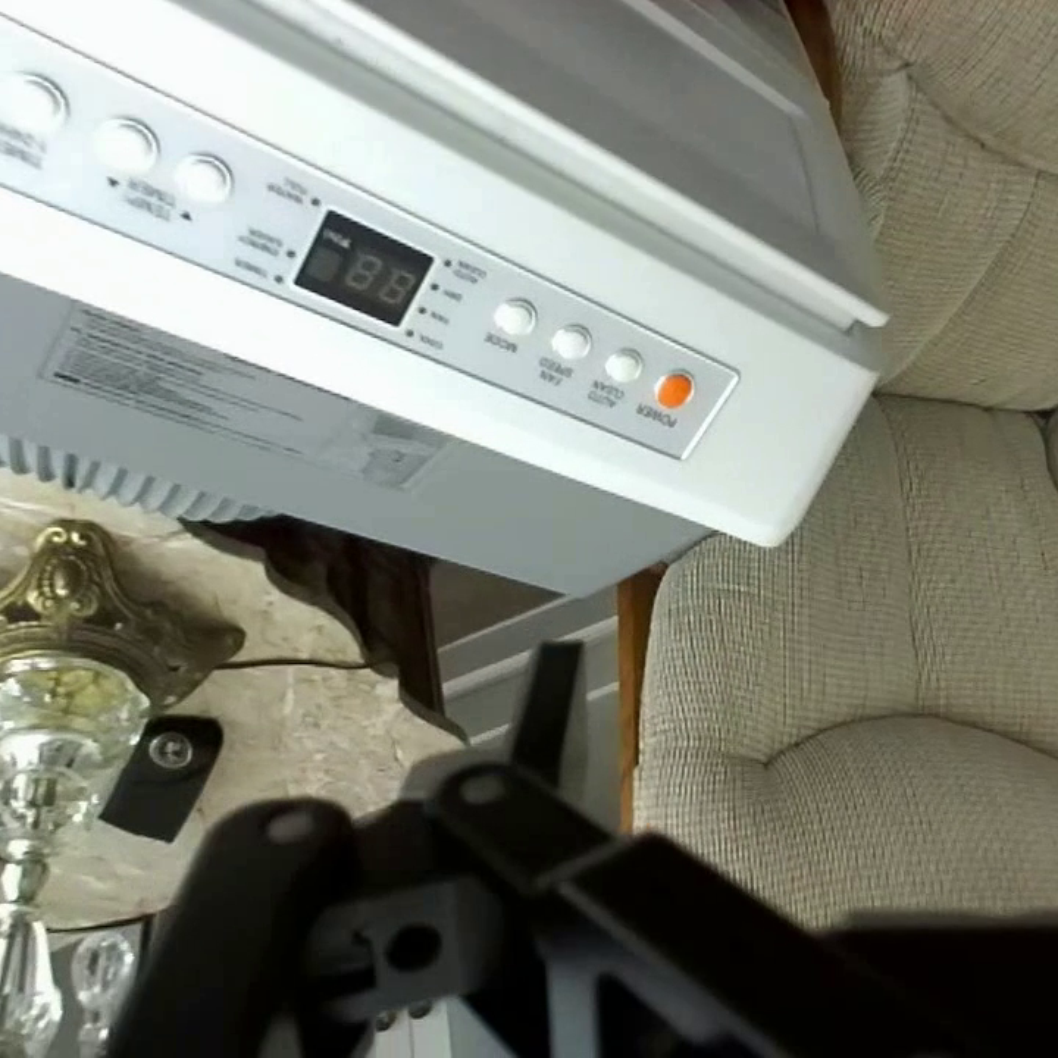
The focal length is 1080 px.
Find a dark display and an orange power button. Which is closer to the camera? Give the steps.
Dark display: at (365, 269), depth ≈ 37.3 cm
Orange power button: at (675, 391), depth ≈ 44.9 cm
Comparison: 37.3 < 44.9
Answer: dark display
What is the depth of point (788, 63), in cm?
56.5
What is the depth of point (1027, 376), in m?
1.096
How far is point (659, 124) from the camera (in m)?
0.429
